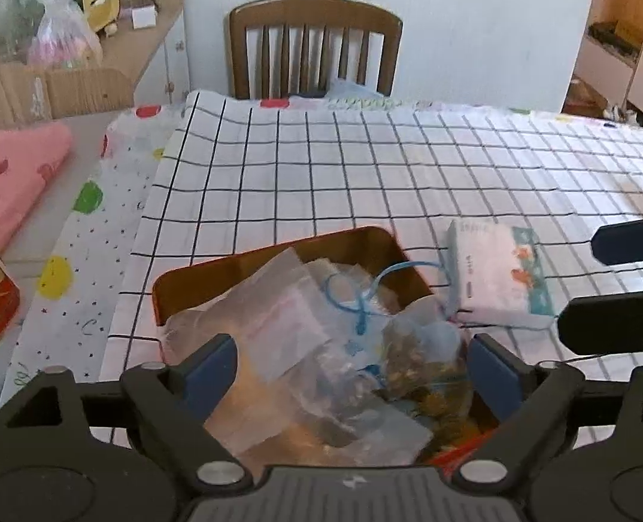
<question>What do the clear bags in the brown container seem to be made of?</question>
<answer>Thin plastic</answer>
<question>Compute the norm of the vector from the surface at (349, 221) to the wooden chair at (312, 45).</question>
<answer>0.877 metres</answer>
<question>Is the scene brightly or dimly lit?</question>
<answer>The scene is brightly lit.</answer>
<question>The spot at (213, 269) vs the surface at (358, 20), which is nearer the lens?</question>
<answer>the spot at (213, 269)</answer>
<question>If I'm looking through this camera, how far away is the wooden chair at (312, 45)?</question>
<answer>1.127 metres</answer>
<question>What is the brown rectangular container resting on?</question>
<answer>A table with a checked cloth</answer>
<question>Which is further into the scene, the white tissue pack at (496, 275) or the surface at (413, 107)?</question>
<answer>the surface at (413, 107)</answer>
